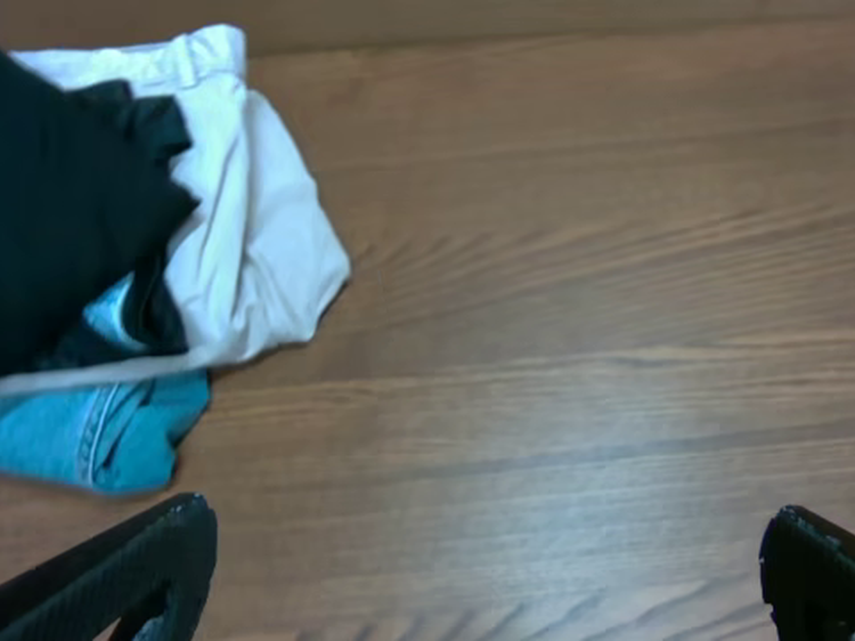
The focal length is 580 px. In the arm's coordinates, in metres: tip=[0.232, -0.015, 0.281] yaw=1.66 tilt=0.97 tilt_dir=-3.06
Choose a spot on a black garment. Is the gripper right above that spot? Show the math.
Black garment: at (54, 205)
Going straight down, the gripper lands at: (484, 613)
Gap right in the picture ≈ -0.259 m
Gap up in the picture ≈ 0.208 m
Picture right, in the arm's axes = (cos(yaw), sin(yaw)) = (cos(1.66), sin(1.66)) = (-0.089, 0.996)
Picture up, in the arm's axes = (-sin(yaw), cos(yaw)) = (-0.996, -0.089)
Move = gap right × picture right + gap up × picture up = -0.259 × (-0.089, 0.996) + 0.208 × (-0.996, -0.089) = (-0.184, -0.276) m
Goal = tip + move = (0.232, -0.015) + (-0.184, -0.276) = (0.048, -0.291) m
Distance to move = √((-0.184)² + (-0.276)²) = 0.332 m
Lined up (within 0.02 m)? 0.332 ≥ 0.02, so no
